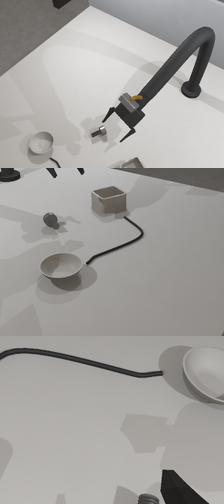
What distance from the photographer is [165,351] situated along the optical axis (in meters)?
0.428

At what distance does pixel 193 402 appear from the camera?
0.385m

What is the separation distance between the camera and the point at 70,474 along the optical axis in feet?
0.966

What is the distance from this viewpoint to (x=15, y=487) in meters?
0.275

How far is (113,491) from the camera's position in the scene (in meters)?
0.295

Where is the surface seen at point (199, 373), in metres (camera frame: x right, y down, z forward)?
(0.123, -0.065, 0.412)

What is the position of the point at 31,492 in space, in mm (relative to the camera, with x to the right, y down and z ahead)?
(-77, 69, 276)

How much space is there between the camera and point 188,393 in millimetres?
393

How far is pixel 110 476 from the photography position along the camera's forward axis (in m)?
0.303

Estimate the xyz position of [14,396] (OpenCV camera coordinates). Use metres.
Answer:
(-0.112, -0.027, 0.328)

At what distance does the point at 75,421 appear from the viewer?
1.079 feet

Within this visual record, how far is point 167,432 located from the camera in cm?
35.0
